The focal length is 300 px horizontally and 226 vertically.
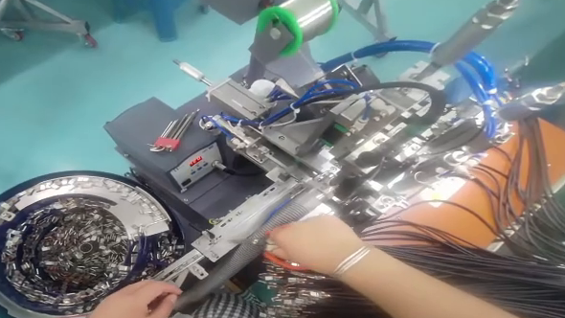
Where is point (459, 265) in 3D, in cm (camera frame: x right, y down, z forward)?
(24.4, 19.9, 45.4)

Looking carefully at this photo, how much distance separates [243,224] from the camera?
434mm

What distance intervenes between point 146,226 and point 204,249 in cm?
9.7

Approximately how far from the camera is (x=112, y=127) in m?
0.540

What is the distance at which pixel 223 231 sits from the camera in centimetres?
42.5

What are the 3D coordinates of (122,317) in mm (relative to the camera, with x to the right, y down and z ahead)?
(-158, 209, 244)

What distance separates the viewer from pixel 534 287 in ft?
1.416

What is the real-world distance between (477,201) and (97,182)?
23.20 inches

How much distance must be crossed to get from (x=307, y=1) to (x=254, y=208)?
1.086 feet

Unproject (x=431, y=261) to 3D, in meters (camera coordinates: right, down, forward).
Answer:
(0.207, 0.194, 0.452)

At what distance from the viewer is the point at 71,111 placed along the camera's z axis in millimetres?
1349

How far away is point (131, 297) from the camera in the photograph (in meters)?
0.261

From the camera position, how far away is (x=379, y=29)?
5.374 ft

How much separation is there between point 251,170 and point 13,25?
1687 mm

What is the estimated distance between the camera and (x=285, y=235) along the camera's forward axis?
330 millimetres

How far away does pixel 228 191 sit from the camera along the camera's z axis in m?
0.599
